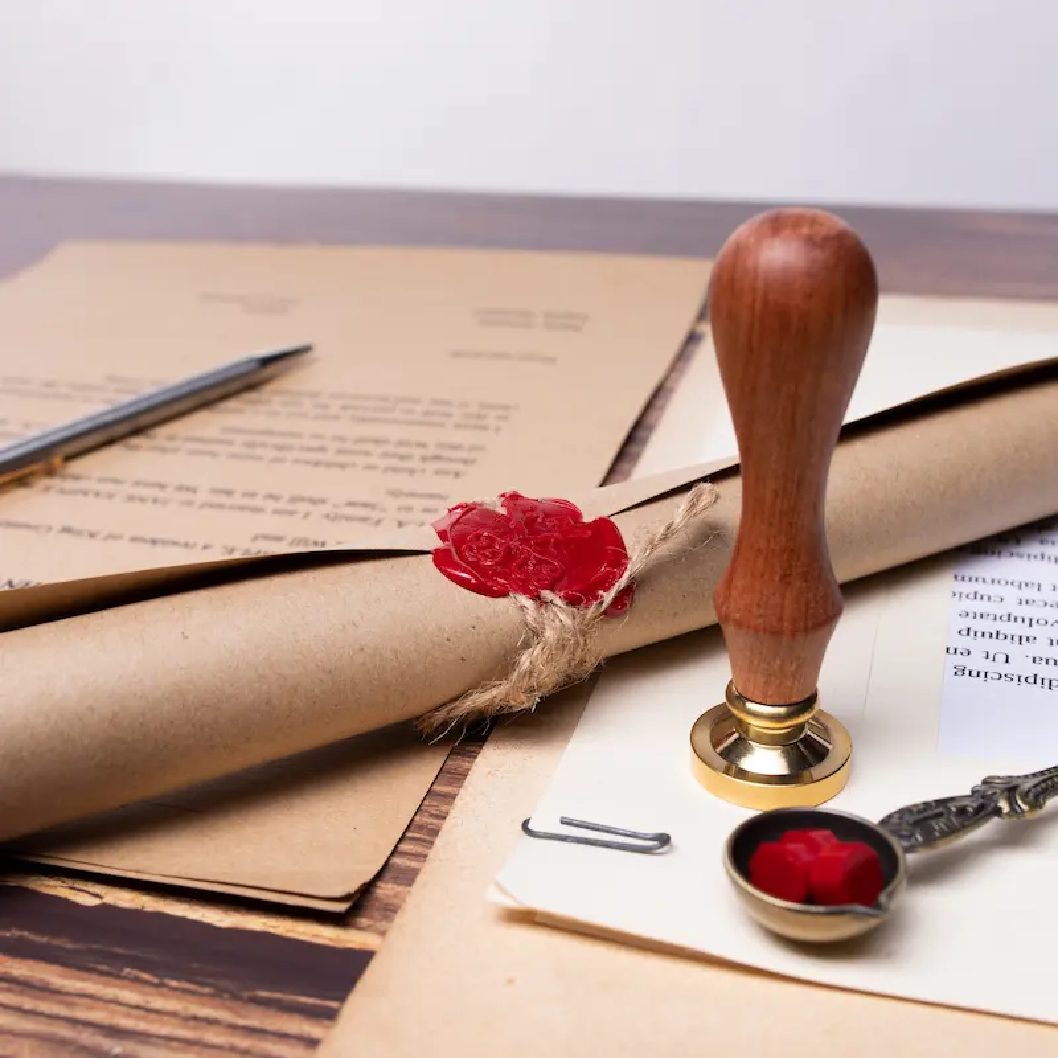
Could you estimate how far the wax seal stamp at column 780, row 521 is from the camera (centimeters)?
30.1 centimeters
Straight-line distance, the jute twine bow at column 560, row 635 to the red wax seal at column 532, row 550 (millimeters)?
18 millimeters
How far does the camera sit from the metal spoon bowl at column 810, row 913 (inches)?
11.0 inches
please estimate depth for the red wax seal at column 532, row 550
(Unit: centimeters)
34.4 centimeters
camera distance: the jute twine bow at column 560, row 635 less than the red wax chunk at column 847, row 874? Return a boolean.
false
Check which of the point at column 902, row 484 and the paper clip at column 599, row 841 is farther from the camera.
the point at column 902, row 484
